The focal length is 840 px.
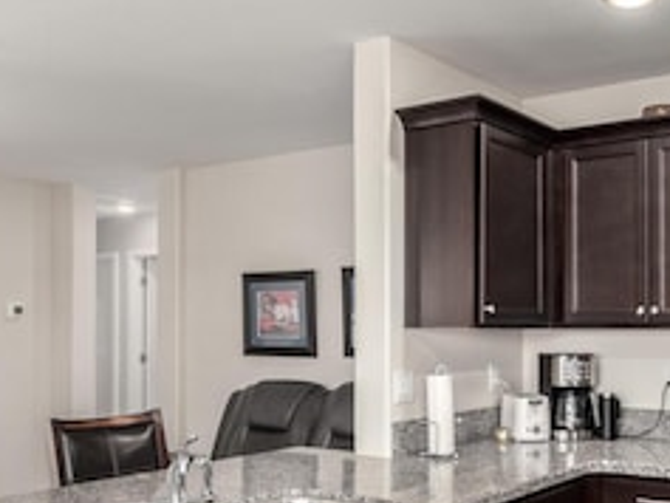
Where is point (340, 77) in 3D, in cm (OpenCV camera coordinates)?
(5, -75, 377)

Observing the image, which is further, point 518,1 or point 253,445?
point 253,445

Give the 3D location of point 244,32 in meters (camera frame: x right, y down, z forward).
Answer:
(-0.31, -0.80, 3.28)

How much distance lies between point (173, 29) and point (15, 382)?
405 cm

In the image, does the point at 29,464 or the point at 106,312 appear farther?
the point at 106,312

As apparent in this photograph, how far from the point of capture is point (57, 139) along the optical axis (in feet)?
17.3

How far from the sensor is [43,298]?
6759mm

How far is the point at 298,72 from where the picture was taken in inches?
147

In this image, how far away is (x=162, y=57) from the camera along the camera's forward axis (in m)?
3.64

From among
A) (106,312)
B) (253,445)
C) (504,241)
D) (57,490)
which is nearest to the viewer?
(57,490)

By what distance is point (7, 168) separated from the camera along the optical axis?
6178 mm

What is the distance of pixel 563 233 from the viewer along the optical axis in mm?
3408

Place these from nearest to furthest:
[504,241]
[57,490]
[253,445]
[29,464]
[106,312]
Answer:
[57,490], [504,241], [253,445], [29,464], [106,312]

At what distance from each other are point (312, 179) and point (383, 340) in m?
2.35

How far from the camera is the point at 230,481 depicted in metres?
2.67

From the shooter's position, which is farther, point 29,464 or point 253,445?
point 29,464

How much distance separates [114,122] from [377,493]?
10.0 ft

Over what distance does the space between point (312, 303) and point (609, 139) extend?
2.36m

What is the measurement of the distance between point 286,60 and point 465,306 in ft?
4.31

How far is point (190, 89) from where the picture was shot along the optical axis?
4094 mm

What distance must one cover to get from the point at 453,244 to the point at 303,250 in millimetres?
2308

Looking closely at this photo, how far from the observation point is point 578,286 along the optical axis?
3346 mm

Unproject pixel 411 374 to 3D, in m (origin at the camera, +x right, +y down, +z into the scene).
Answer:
(0.30, 0.47, 3.16)
